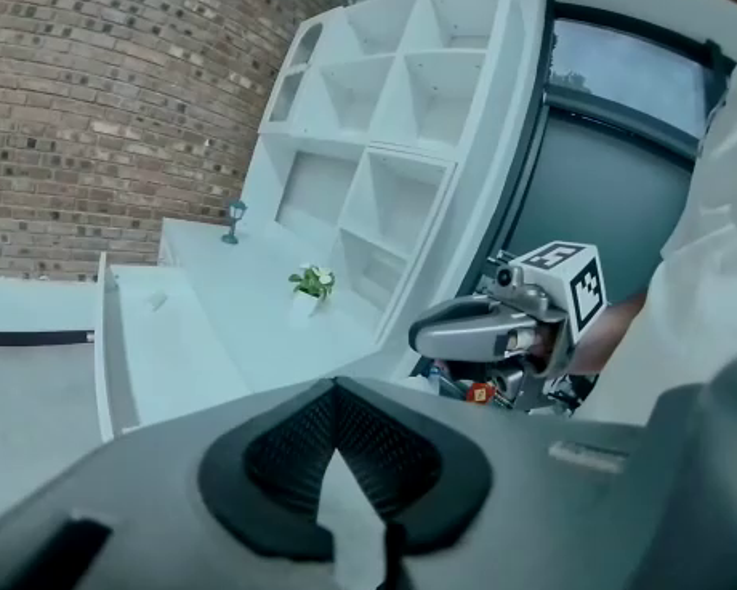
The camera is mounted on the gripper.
Q1. Which lies at the greater depth: the spot at <426, 242> or the spot at <212, 82>?
A1. the spot at <212, 82>

Q2. Which lies at the greater depth: the spot at <380, 218> or the spot at <269, 241>?
A2. the spot at <269, 241>

Q3. Which lies at the greater depth: the spot at <449, 143> or the spot at <539, 332>?
A3. the spot at <449, 143>

Q4. Can you tell how far the spot at <459, 66> is from the camera? Give it in centimetres.
A4. approx. 51.4cm

Q5. What is the direct line distance between the spot at <539, 332> and the spot at <426, 242>? Give it in centimetres.
A5. approx. 41.3cm

